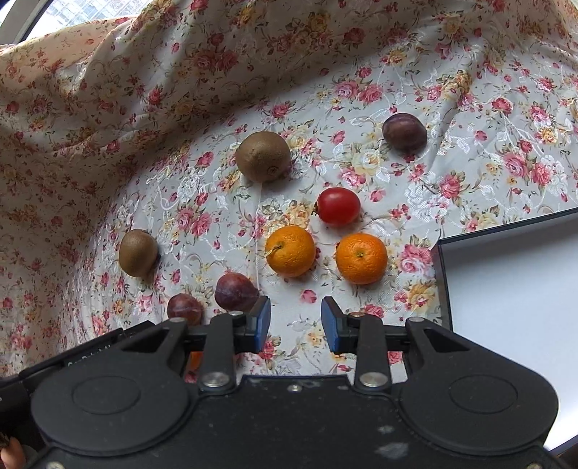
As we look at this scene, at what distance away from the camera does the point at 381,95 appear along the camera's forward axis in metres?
0.26

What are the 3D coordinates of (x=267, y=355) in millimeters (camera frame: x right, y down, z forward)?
(-26, 107, 226)

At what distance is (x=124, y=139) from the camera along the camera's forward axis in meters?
0.31

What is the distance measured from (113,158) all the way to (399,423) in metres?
0.46

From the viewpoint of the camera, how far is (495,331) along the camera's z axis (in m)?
0.17

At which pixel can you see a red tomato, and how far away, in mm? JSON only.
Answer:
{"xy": [339, 206], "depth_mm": 218}

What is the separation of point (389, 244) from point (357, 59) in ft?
0.74

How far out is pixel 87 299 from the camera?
0.35 m

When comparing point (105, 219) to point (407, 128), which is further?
point (105, 219)

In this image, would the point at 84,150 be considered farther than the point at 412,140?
Yes

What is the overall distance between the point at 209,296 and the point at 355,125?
23.3cm

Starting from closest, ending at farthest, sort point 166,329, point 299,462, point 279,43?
point 299,462 → point 166,329 → point 279,43

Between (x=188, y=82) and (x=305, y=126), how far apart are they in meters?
0.16

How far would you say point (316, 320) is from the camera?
22.3 cm

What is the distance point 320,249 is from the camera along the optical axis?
0.24m

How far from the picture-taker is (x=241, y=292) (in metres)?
0.23

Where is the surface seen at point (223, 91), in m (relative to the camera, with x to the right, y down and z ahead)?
(-0.096, -0.190, 0.307)

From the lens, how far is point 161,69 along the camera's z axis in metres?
0.26
